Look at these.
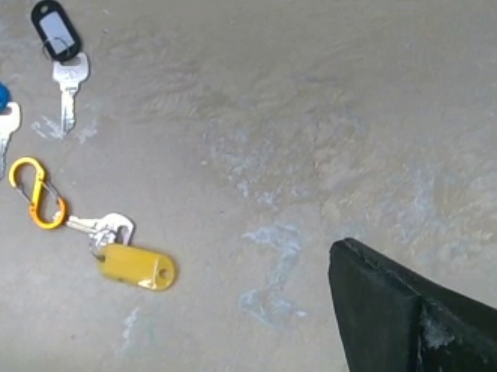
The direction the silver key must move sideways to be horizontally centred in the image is right.
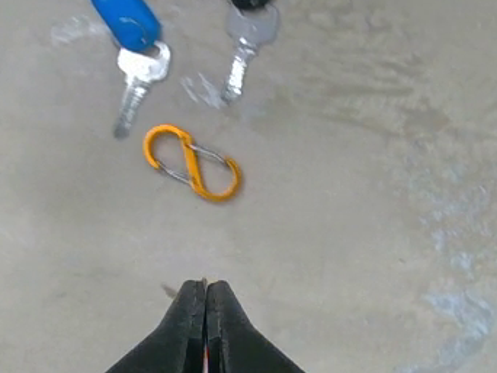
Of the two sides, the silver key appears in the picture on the left.
